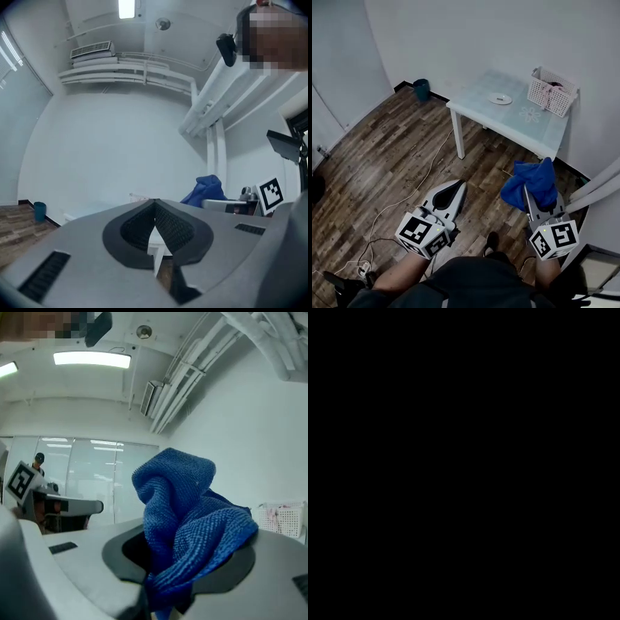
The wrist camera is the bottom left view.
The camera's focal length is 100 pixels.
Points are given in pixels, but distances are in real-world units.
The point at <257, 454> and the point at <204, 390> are 141.8 centimetres apart.
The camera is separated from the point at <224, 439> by 106.9 centimetres.
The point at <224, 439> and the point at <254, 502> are 81.3 centimetres apart.
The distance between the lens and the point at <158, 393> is 171.0 centimetres.
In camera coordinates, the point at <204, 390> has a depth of 140.8 centimetres.
